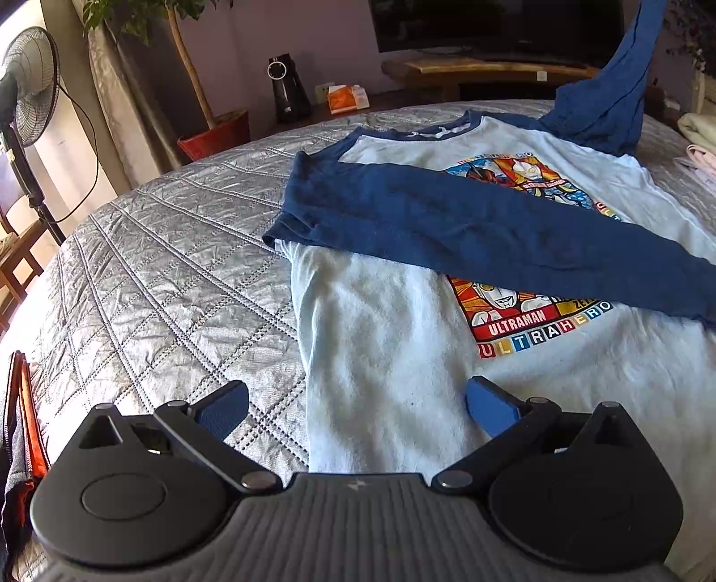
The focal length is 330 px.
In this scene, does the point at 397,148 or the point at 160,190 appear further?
the point at 160,190

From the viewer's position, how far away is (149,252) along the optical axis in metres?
0.319

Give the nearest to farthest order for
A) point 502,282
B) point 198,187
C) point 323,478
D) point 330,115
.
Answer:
1. point 323,478
2. point 502,282
3. point 198,187
4. point 330,115

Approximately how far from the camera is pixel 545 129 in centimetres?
32.9

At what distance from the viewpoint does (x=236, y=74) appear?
104.4 centimetres

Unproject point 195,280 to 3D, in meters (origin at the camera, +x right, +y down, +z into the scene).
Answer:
(-0.137, -0.020, 0.262)

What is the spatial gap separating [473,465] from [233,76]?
1465mm

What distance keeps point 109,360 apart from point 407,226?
262mm

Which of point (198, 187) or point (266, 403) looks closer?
point (266, 403)

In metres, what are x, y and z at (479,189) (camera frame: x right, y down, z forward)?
(0.104, -0.096, 0.256)

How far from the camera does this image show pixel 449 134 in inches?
14.24

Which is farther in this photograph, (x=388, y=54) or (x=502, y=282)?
(x=388, y=54)

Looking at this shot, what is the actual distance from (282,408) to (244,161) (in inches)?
15.08

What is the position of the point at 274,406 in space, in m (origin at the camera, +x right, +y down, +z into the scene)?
(-0.044, 0.055, 0.169)

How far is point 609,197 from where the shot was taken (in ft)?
0.752

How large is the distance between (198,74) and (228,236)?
1238mm

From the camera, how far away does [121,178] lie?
3.001ft

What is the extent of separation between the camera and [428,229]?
228 mm

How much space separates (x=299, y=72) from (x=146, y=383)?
1.323m

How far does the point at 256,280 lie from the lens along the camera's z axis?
0.245 meters

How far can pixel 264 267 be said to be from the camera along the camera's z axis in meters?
0.254

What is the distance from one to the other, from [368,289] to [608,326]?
0.492 ft

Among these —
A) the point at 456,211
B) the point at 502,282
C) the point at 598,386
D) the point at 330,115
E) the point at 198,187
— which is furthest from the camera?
the point at 330,115
